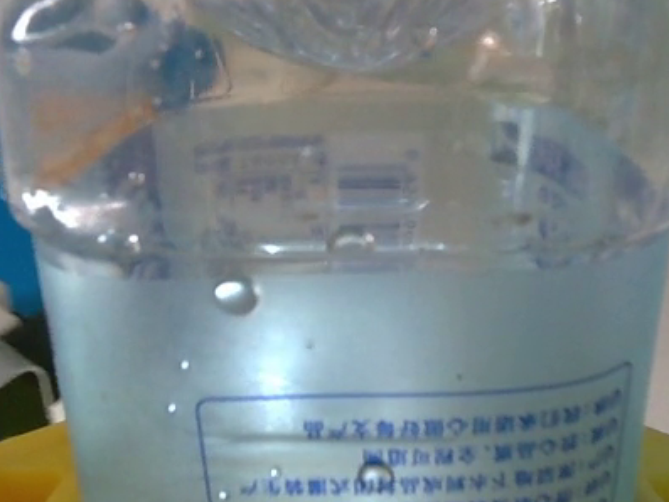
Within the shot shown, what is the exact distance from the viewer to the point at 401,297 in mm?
54

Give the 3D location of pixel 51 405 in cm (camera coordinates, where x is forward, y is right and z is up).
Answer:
(16.7, -6.9, -3.8)

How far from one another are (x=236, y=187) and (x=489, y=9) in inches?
1.12

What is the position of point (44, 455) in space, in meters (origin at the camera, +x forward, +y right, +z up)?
(0.077, -0.033, -0.023)

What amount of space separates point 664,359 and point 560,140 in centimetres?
37.6

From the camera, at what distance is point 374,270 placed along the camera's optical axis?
53 mm

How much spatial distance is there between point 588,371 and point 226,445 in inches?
1.21

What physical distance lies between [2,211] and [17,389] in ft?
1.998

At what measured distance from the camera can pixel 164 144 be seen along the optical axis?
0.188ft

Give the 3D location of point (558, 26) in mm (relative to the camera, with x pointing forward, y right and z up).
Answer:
(60, 21, 21)

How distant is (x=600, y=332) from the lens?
0.056 metres

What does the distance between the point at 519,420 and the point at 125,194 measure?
0.124ft

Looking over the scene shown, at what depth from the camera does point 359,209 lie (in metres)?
0.054

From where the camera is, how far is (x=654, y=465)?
0.244ft

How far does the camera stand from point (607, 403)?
5.7 centimetres

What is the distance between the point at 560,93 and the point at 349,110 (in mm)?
20

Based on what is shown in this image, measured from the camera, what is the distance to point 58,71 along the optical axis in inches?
2.36

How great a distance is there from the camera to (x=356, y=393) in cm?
5.5
